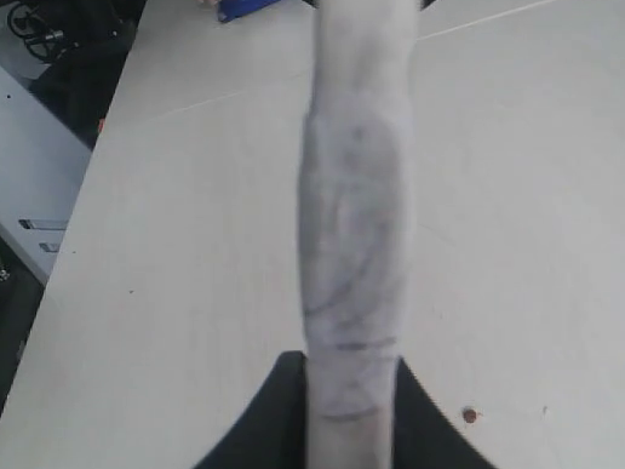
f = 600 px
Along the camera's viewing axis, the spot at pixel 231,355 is 44.9 cm out.
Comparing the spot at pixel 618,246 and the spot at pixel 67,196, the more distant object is the spot at pixel 67,196.
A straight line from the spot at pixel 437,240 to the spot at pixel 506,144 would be 13.9 cm long.
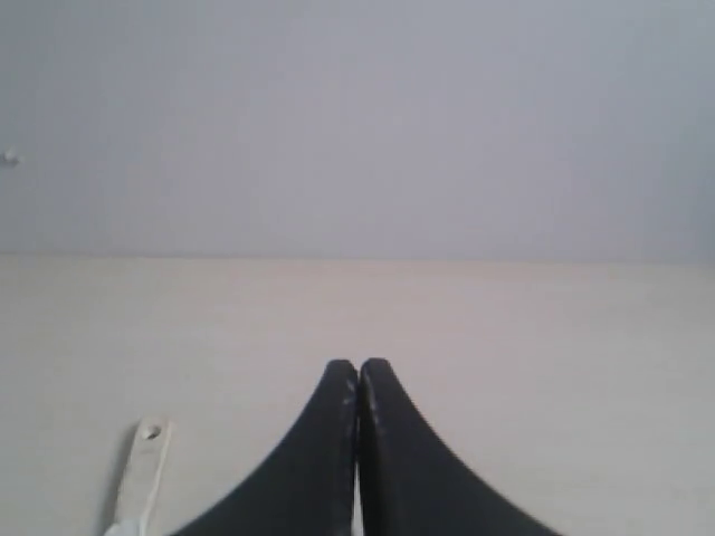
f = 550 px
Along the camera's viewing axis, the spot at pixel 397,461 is 7.8 cm out.
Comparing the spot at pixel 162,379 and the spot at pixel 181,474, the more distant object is the spot at pixel 162,379.
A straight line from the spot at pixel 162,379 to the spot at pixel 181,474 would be 11.5 cm long.
